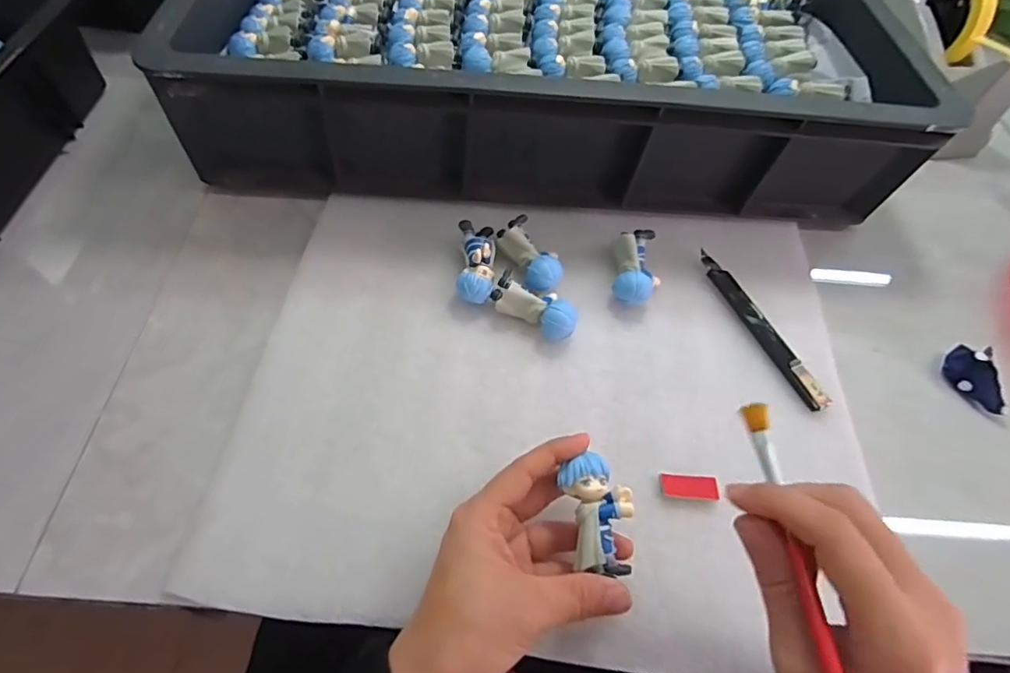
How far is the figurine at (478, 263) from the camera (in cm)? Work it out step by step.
Edge pixels: (469, 220), (466, 303)
Actual span across the view ≈ 6.3 cm
Apparent span = √((469 - 466)² + (303 - 220)²) = 83 px
Focal length ≈ 520 px
Distance = focal length × actual span / apparent span = 520 × 6.3 / 83 = 39.5 cm
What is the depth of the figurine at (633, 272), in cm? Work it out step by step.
Edge pixels: (636, 229), (636, 307)
Actual span across the view ≈ 6.1 cm
Apparent span = 307 - 229 = 78 px
Distance = focal length × actual span / apparent span = 520 × 6.1 / 78 = 40.7 cm
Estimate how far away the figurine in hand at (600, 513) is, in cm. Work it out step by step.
Edge pixels: (586, 450), (612, 577)
Actual span across the view ≈ 6.9 cm
Apparent span = √((612 - 586)² + (577 - 450)²) = 130 px
Distance = focal length × actual span / apparent span = 520 × 6.9 / 130 = 27.6 cm
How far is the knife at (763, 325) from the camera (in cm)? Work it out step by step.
Edge pixels: (700, 251), (823, 409)
Actual span across the view ≈ 15.1 cm
Apparent span = √((823 - 700)² + (409 - 251)²) = 200 px
Distance = focal length × actual span / apparent span = 520 × 15.1 / 200 = 39.3 cm
